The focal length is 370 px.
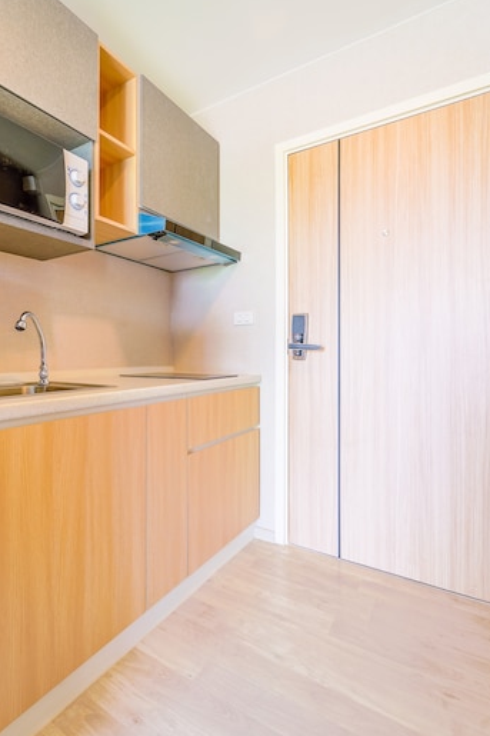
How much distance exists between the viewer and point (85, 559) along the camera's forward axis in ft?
3.45

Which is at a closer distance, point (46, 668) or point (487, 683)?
point (46, 668)

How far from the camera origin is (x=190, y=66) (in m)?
1.82

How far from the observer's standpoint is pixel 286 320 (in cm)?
195

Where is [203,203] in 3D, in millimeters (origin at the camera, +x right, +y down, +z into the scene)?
(-235, -923, 1978)

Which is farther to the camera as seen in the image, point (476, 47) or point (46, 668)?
point (476, 47)

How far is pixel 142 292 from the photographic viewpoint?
215 cm

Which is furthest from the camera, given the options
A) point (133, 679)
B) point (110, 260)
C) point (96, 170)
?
point (110, 260)

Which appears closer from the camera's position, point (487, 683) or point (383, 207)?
point (487, 683)

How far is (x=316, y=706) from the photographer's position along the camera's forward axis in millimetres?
1108

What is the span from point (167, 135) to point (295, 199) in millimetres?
718

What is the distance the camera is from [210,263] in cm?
213

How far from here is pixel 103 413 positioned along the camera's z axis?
1096 millimetres

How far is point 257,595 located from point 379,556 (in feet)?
2.02

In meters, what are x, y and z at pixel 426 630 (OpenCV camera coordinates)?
(0.66, 0.96, 1.44)

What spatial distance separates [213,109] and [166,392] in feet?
6.01

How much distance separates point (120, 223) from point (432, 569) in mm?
2047

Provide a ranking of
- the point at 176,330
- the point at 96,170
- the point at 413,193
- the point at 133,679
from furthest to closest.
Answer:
the point at 176,330
the point at 413,193
the point at 96,170
the point at 133,679

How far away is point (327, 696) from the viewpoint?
1141mm

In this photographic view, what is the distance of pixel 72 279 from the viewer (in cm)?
174

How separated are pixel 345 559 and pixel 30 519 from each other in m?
1.52

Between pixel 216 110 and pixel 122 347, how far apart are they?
153cm

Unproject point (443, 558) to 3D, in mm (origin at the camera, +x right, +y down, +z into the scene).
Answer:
(847, 807, 1666)
